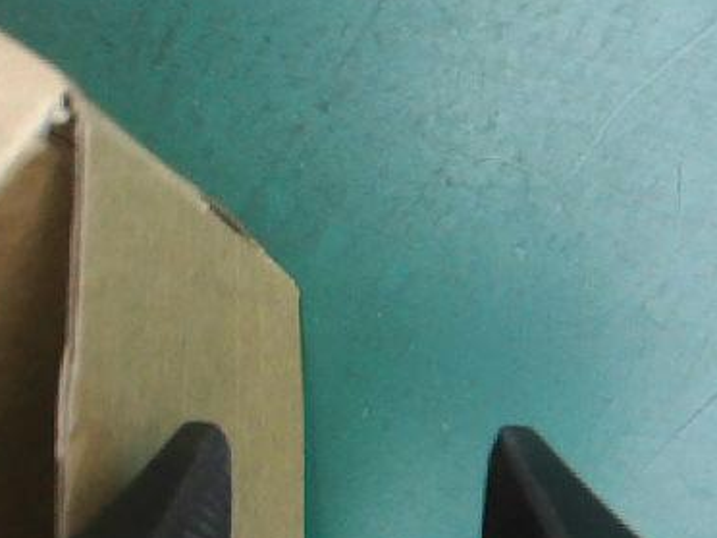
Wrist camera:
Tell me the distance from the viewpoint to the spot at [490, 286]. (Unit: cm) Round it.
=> 27cm
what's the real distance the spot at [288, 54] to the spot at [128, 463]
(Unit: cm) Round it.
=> 17cm
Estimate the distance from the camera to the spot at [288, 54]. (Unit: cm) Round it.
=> 28cm
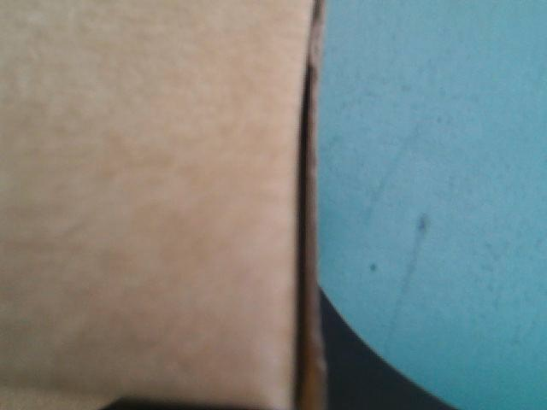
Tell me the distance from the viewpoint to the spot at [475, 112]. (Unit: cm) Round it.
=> 24cm
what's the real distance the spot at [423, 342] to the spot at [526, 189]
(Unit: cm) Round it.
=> 11cm
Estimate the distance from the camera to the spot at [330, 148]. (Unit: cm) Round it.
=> 24cm
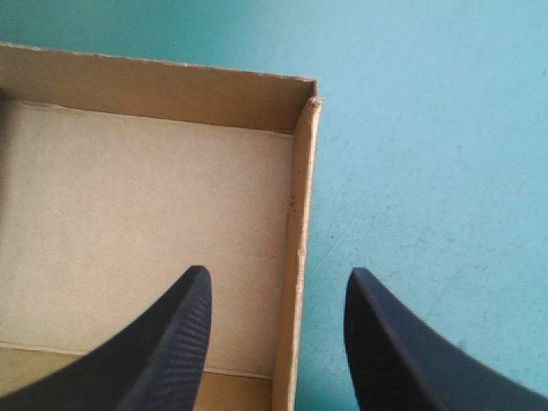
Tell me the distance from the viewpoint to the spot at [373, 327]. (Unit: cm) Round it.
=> 9cm
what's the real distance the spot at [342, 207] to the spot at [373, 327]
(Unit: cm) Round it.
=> 23cm
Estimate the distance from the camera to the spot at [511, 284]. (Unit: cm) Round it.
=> 31cm
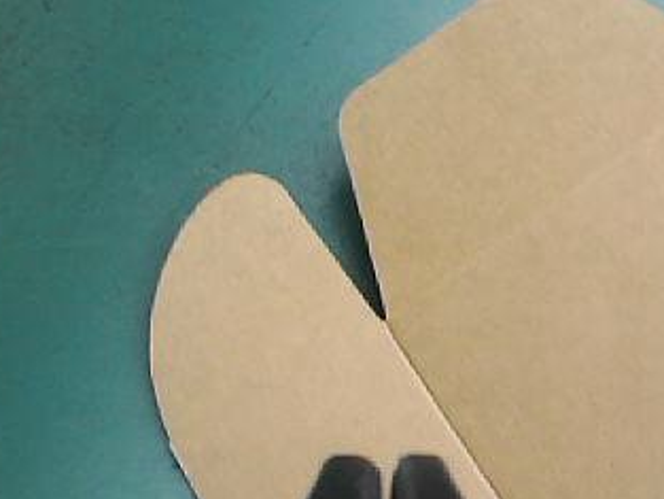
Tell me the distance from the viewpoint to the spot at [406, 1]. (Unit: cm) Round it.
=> 54cm
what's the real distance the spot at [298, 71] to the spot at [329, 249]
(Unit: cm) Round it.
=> 10cm
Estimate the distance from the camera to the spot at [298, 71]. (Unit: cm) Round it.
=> 52cm
